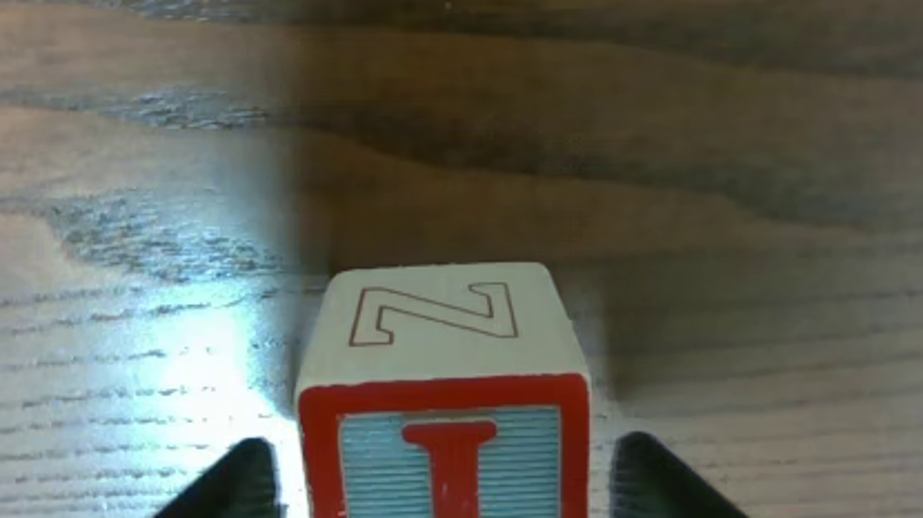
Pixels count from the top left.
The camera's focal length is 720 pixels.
What's the camera's distance to the block at (445, 383)? In millimetres, please.
73
Where do I need to move, side to side and up and down, to be pointing at the block at (445, 383)? In millimetres, please. Count right and down as positive.
1, -26
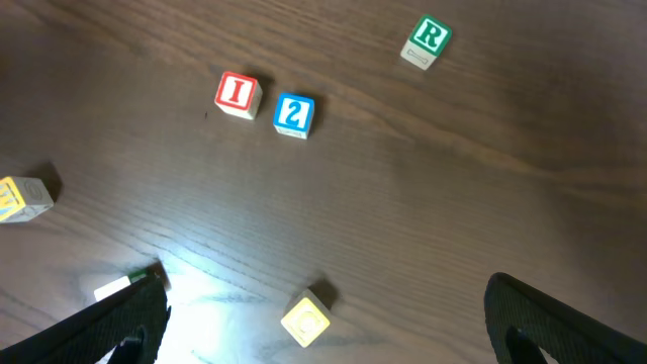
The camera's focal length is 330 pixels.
What's the camera's distance to the white block at (295, 106)? In millimetres, please.
279
Where do I need to move, side to side and up and down, to be pointing at the white block at (295, 106)? In millimetres, please. Use signs: + is right and down.
-22, -12
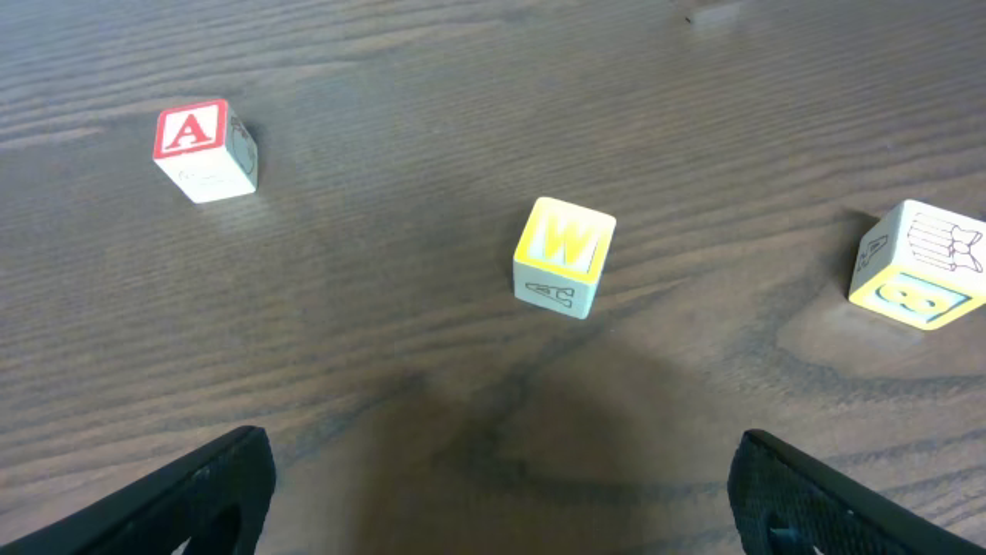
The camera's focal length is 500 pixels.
What's the camera's distance to the white block at (918, 278)? In millimetres, please.
166
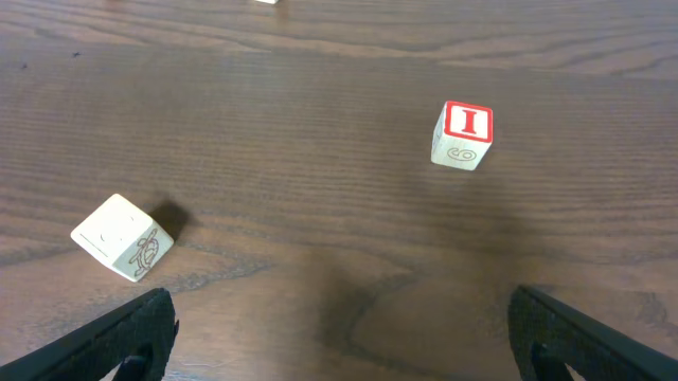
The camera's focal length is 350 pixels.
What's the camera's distance to the white block at (119, 234)? In millimetres, please.
169
